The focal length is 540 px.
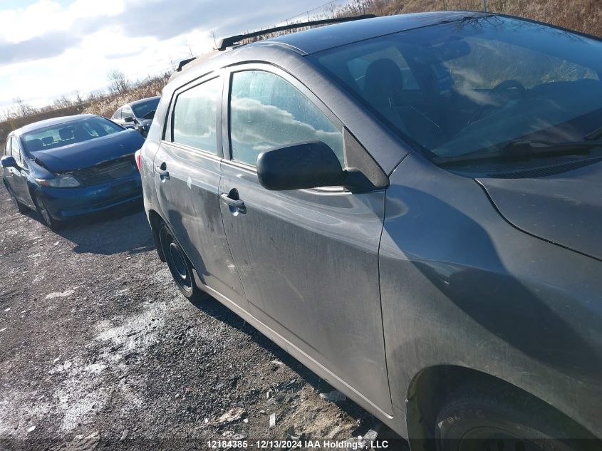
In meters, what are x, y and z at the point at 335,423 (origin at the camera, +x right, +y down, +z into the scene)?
(0.18, 1.06, 2.89)

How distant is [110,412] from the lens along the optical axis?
348 centimetres

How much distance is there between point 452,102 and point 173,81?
2.44m

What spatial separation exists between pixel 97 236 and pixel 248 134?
555cm

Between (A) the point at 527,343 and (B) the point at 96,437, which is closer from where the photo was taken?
(A) the point at 527,343

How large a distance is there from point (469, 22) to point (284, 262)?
5.53 feet

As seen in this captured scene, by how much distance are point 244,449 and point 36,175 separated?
274 inches

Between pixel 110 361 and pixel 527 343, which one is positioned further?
pixel 110 361

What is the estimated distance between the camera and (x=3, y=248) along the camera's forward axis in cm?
844

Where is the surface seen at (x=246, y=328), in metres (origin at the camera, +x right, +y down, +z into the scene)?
(-0.42, 0.78, 4.11)

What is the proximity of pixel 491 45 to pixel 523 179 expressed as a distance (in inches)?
48.4

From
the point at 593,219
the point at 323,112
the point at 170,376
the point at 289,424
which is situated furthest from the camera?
the point at 170,376

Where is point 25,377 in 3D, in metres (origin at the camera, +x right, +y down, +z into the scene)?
(-2.14, 1.18, 4.21)

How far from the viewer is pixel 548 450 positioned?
1.57 meters

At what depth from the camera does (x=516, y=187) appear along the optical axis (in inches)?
68.7

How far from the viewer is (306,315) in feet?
8.39

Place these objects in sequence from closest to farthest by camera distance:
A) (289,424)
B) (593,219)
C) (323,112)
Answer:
(593,219) → (323,112) → (289,424)

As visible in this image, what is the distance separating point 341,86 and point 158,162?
7.13 ft

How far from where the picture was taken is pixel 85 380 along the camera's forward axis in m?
3.92

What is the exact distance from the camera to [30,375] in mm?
4211

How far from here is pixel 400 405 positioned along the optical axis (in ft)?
6.85

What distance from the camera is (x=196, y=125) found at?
11.8ft

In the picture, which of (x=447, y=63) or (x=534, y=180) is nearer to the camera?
(x=534, y=180)
